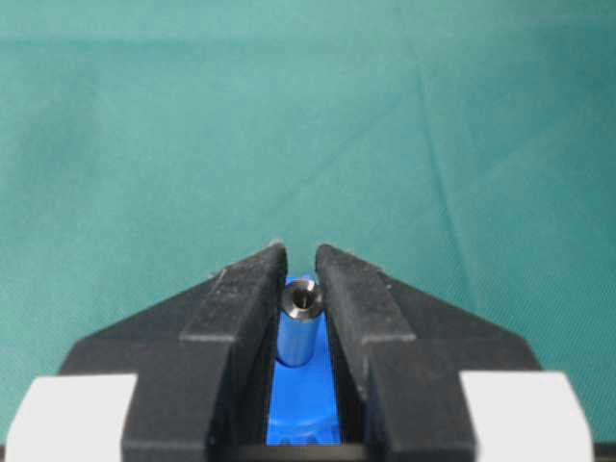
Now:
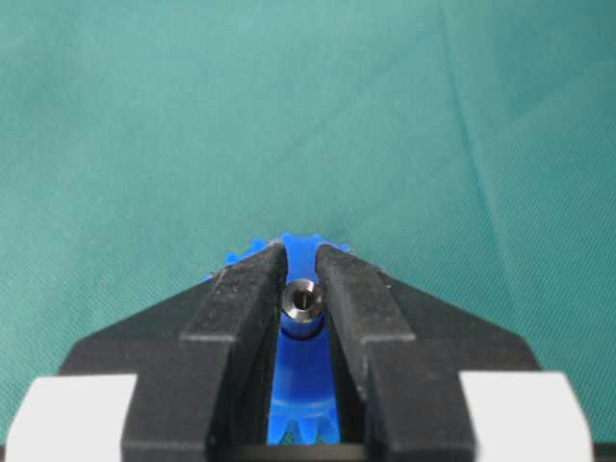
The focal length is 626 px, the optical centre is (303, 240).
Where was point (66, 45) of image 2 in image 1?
[86, 107]
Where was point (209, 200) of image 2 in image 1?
[212, 245]
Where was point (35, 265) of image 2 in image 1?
[58, 303]
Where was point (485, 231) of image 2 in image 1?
[457, 272]
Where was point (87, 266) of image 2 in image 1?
[104, 304]
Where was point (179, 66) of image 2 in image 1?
[186, 126]
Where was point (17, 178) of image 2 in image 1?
[42, 226]
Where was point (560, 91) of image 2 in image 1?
[524, 147]
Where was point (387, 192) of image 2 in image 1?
[370, 238]
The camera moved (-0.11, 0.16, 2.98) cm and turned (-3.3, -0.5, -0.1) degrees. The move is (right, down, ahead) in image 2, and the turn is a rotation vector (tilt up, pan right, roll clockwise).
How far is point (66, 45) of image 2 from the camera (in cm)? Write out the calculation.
In image 1: (86, 107)
Lens distortion: small
Without the rotation = (86, 107) rotated by (3.3, 0.5, 0.1) degrees = (89, 69)
Disparity in y = 69 - 45 = 24 px
Pixels from centre = 69 - 240 = -171 px
Depth = (focal length * move down - pixels from centre * move ahead) / disparity = (626 * 0.16 - (-171) * 2.98) / 24 = (100.16 - (-509.58)) / 24 = 609.74 / 24 = 25.4 cm
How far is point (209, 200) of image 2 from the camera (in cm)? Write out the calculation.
In image 1: (212, 245)
Lens distortion: small
Without the rotation = (212, 245) rotated by (3.3, 0.5, 0.1) degrees = (217, 209)
Disparity in y = 209 - 200 = 9 px, too small to triangulate
Estimated depth ~ 23.3 cm
